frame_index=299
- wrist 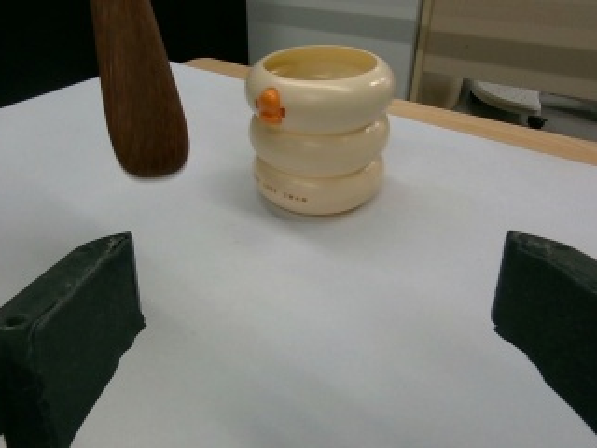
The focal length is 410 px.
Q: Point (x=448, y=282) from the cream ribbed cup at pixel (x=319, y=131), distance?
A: Approximately 12.2 centimetres
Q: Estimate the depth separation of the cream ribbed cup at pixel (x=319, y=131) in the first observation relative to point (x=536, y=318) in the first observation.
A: Approximately 17.2 centimetres
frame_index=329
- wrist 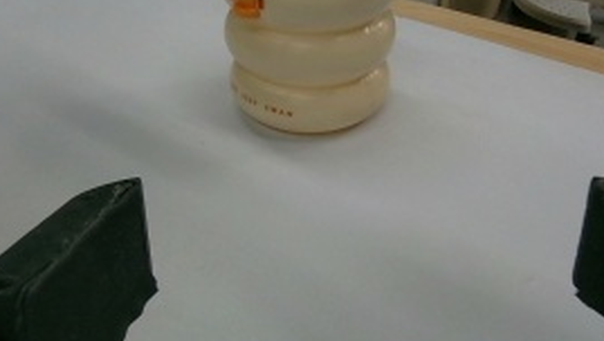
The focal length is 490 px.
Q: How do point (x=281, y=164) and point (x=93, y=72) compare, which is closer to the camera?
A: Point (x=281, y=164)
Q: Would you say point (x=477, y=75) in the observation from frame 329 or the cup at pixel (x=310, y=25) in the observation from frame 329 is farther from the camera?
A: Point (x=477, y=75) in the observation from frame 329
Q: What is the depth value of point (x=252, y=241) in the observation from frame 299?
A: Approximately 28.3 centimetres
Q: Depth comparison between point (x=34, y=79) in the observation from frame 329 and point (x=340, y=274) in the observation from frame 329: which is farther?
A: Point (x=34, y=79) in the observation from frame 329
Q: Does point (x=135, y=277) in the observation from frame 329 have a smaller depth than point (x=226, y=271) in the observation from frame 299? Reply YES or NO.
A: YES
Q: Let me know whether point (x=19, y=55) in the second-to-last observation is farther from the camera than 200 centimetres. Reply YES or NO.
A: NO
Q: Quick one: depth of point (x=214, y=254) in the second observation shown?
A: Approximately 22.9 centimetres
